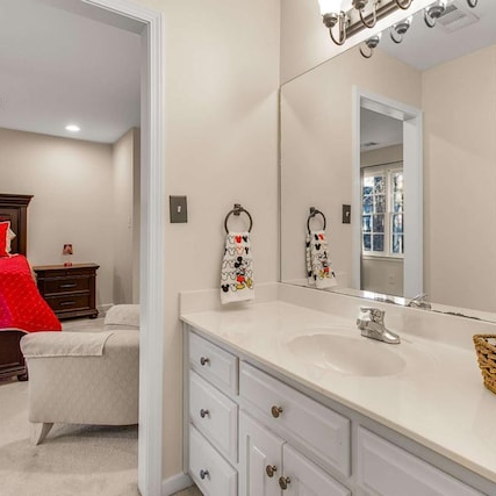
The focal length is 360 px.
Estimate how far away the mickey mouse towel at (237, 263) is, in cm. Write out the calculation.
Edge pixels: (235, 232), (237, 302)
Real span ~ 34.6 cm
Span in pixels = sqrt((237 - 235)**2 + (302 - 232)**2) = 70 px
Distance from the camera = focal length * real span / span in pixels = 360 * 34.6 / 70 = 177.9 cm
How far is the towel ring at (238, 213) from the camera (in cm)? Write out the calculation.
Edge pixels: (234, 203), (250, 232)
Real span ~ 16.9 cm
Span in pixels = sqrt((250 - 234)**2 + (232 - 203)**2) = 33 px
Distance from the camera = focal length * real span / span in pixels = 360 * 16.9 / 33 = 184.4 cm
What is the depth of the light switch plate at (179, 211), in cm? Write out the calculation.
Edge pixels: (177, 195), (178, 223)
Real span ~ 13.0 cm
Span in pixels = sqrt((178 - 177)**2 + (223 - 195)**2) = 28 px
Distance from the camera = focal length * real span / span in pixels = 360 * 13.0 / 28 = 167.1 cm
